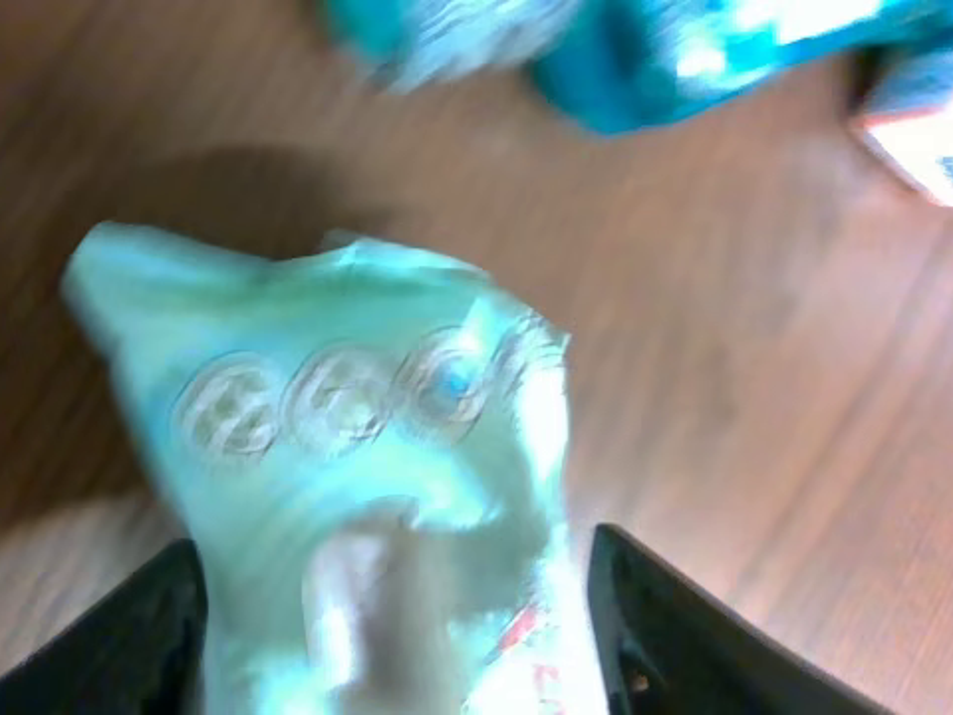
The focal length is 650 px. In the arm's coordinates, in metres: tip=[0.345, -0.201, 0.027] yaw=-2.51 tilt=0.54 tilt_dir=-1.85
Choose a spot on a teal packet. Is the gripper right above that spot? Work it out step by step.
Teal packet: pixel (340, 376)
Spot straight below the gripper: (300, 511)
Gap right in the picture ≈ -0.008 m, after correcting for the viewing angle (in raw pixels, the point is right of the landing spot)
Gap up in the picture ≈ 0.033 m
Picture right, in the arm's axes = (cos(yaw), sin(yaw)) = (cos(-2.51), sin(-2.51)) = (-0.807, -0.590)
Picture up, in the arm's axes = (-sin(yaw), cos(yaw)) = (0.590, -0.807)
Move = gap right * picture right + gap up * picture up = -0.008 * (-0.807, -0.590) + 0.033 * (0.590, -0.807) = (0.026, -0.022) m
New position = tip + move = (0.345, -0.201) + (0.026, -0.022) = (0.371, -0.223) m
Length of the move = sqrt(0.026^2 + (-0.022)^2) = 0.034 m
Lined up (within 0.02 m)? 0.034 >= 0.02, so no
